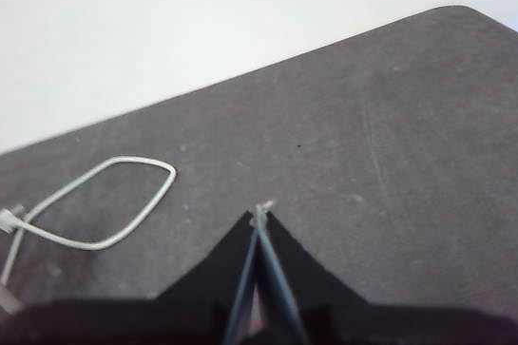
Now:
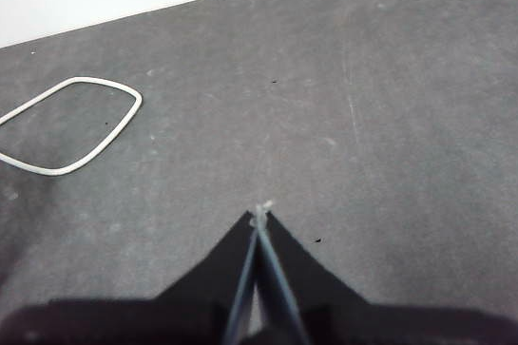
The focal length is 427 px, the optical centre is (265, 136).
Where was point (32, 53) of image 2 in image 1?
[77, 140]
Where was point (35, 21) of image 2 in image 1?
[80, 111]
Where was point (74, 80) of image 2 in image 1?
[115, 160]
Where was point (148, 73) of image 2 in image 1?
[182, 148]
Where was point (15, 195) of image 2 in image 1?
[59, 271]
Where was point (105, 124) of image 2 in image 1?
[143, 198]
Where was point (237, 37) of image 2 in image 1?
[262, 109]
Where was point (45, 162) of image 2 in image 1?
[87, 238]
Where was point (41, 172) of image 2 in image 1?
[83, 247]
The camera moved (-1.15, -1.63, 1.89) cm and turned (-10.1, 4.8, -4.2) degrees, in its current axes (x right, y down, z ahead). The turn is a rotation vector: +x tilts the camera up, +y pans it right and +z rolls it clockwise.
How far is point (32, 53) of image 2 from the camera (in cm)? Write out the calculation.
Same point in image 1: (77, 140)
Lens distortion: small
With the camera's turn undone = (77, 140) rotated by (10.1, -4.8, 4.2) degrees = (32, 47)
Parallax in y = 47 - 53 = -6 px, too small to triangulate
Depth ≈ 71.4 cm
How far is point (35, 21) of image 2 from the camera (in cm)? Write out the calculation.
Same point in image 1: (80, 111)
Lens distortion: small
With the camera's turn undone = (80, 111) rotated by (10.1, -4.8, 4.2) degrees = (35, 15)
Parallax in y = 15 - 21 = -6 px, too small to triangulate
Depth ≈ 73.8 cm
